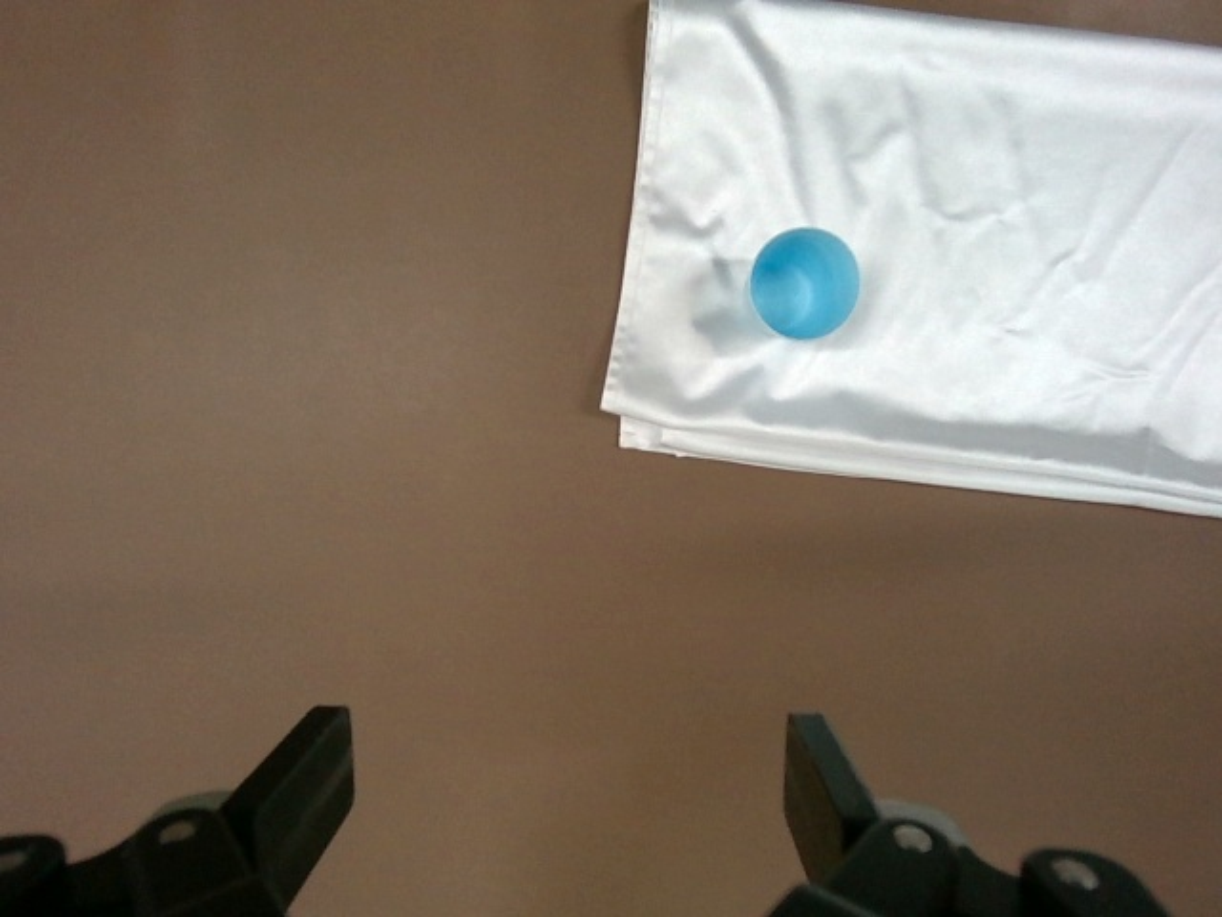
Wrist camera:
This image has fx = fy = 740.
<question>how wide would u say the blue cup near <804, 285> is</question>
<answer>It's about 7.2 cm across.</answer>
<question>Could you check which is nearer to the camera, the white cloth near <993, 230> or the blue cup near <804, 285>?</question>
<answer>The blue cup.</answer>
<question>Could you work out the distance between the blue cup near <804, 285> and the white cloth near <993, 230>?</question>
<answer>19.3 cm</answer>
